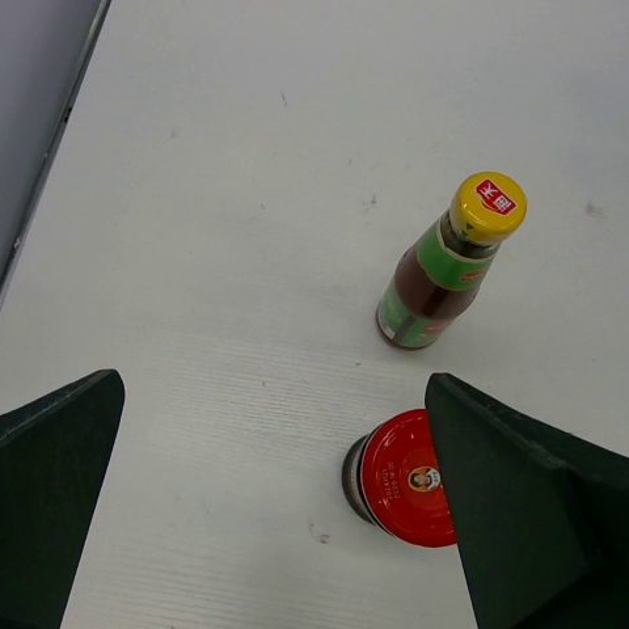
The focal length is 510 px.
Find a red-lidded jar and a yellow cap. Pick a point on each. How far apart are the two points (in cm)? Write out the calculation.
Red-lidded jar: at (393, 485), depth ~ 24.4 cm
Yellow cap: at (489, 202), depth ~ 22.5 cm
Difference across the image ~ 13.6 cm
Depth difference = 24.4 - 22.5 = 1.9 cm
Total distance = sqrt(difference across the image**2 + depth difference**2) = sqrt(13.6**2 + 1.9**2) = 13.7 cm
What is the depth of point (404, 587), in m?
0.351
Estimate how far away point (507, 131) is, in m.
0.462
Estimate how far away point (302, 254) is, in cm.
42.5
